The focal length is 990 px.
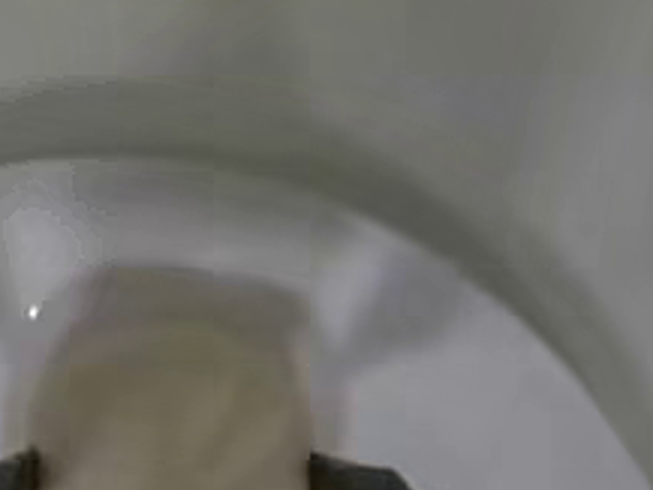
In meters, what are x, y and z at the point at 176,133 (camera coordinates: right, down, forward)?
(-0.040, -0.030, 0.260)

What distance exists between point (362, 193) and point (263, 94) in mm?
38

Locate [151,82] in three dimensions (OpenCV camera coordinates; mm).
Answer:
(-46, -43, 258)

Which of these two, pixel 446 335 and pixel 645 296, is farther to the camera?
pixel 645 296

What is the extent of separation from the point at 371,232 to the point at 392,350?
32 millimetres

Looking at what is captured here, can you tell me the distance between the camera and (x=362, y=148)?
0.894 feet

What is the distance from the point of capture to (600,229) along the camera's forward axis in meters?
0.289

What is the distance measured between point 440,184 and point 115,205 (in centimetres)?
9.3

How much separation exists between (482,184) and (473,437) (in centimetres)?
6.8

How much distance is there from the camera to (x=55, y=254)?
9.16 inches

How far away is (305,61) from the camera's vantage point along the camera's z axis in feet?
0.878

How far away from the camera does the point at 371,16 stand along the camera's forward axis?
27.1 centimetres

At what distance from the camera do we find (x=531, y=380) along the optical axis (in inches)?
10.11

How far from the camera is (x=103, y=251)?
235 mm

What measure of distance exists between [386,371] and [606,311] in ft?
0.229

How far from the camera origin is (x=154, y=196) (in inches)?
9.06

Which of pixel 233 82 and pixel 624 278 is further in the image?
pixel 624 278

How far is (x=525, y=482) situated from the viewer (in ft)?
0.869

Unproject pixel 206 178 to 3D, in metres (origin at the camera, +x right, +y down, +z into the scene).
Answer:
(-0.029, -0.016, 0.234)

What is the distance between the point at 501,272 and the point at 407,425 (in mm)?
51

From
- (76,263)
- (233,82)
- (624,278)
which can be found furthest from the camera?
(624,278)

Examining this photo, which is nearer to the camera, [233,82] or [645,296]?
[233,82]

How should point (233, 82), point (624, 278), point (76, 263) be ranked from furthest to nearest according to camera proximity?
point (624, 278) → point (233, 82) → point (76, 263)
